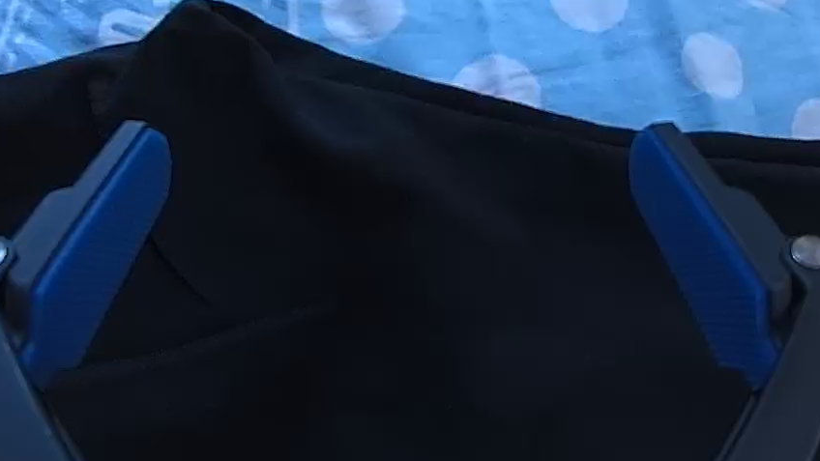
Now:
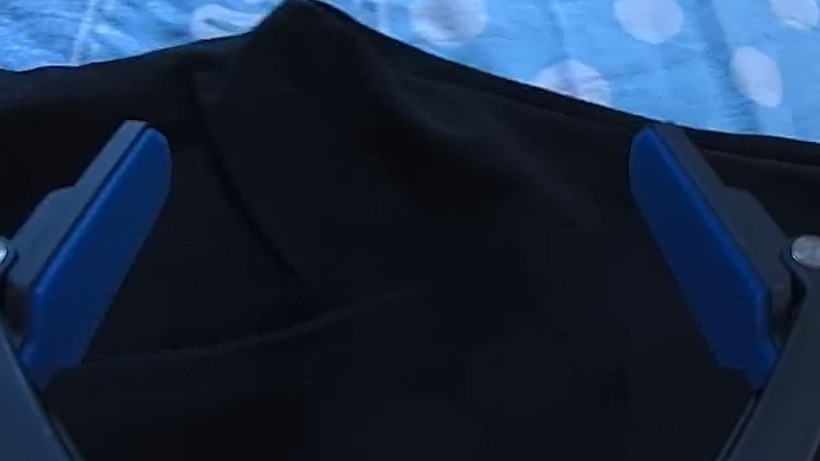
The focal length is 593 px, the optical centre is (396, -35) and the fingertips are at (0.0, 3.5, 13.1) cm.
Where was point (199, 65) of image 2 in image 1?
[94, 74]
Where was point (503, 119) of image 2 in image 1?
[410, 124]
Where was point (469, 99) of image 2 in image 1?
[374, 102]
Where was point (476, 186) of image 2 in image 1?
[378, 198]
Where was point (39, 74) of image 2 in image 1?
out of view
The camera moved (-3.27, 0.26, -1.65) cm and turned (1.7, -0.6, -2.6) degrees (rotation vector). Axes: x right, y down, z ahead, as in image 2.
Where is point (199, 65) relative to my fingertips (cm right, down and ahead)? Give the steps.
In image 1: (94, 74)
Lens distortion: too large to triangulate
Estimated depth ≈ 19.3 cm
Right of the camera ≈ -6.7 cm
Down from the camera ≈ 3.4 cm
From the fingertips = (right, down, depth) - fingertips = (-6.7, 3.4, 19.3) - (0.0, 3.5, 13.1) = (-6.7, -0.1, 6.2) cm
Between the fingers? no
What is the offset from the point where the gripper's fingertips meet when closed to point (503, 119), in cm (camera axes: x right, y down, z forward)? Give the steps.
In image 1: (410, 124)
Lens distortion: small
With the camera's turn undone = (410, 124) rotated by (-1.7, 0.6, 2.6) degrees = (409, 144)
Shift in x = 409 - 503 = -94 px
Pixels from centre = 409 - 396 = 13 px
Depth = (focal length × move right - pixels from centre × move ahead) / shift = (593 × (-3.27) - 13 × (-1.65)) / (-94) = (-1939.11 - (-21.45)) / (-94) = -1917.66 / (-94) = 20.4 cm
Right of the camera ≈ 3.8 cm
Down from the camera ≈ 5.5 cm
From the fingertips = (right, down, depth) - fingertips = (3.8, 5.5, 20.4) - (0.0, 3.5, 13.1) = (3.8, 2.0, 7.3) cm
Between the fingers? no
